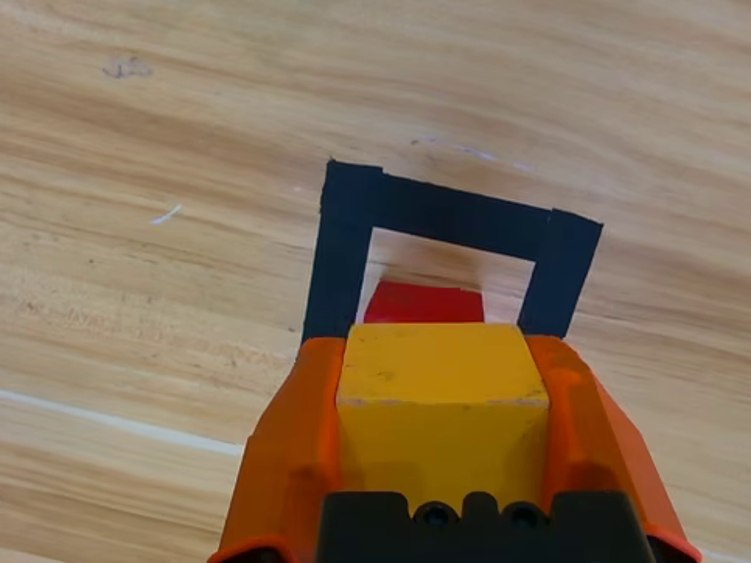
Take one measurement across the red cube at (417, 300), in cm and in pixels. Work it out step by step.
Actual size ~ 4.1 cm
Endpoints: (370, 300), (482, 300)
Apparent size = 482 - 370 = 112 px
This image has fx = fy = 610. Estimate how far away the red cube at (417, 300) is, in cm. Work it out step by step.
Distance from the camera = focal length * actual size / apparent size = 610 * 4.1 / 112 = 22.3 cm
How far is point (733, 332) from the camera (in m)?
0.23
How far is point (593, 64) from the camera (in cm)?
20.2
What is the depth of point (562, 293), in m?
0.23
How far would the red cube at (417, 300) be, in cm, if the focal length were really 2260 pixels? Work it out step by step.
Distance from the camera = focal length * actual size / apparent size = 2260 * 4.1 / 112 = 82.7 cm
